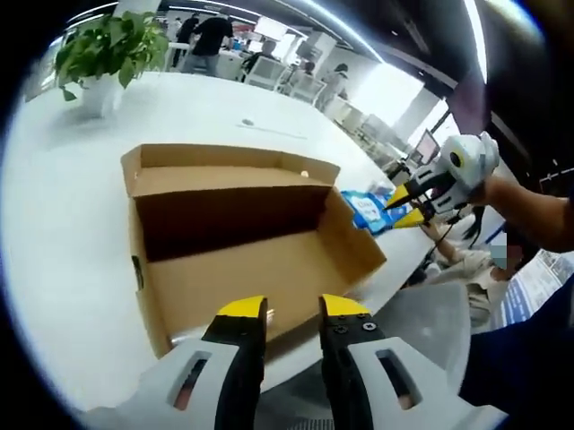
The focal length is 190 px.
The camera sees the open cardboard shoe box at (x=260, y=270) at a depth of 249 millimetres.
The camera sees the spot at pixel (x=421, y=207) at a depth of 224 millimetres.
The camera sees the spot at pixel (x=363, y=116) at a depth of 3837 millimetres.
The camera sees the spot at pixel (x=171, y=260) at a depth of 193 millimetres.
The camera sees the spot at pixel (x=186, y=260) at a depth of 204 millimetres.
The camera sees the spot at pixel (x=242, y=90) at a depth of 773 millimetres.
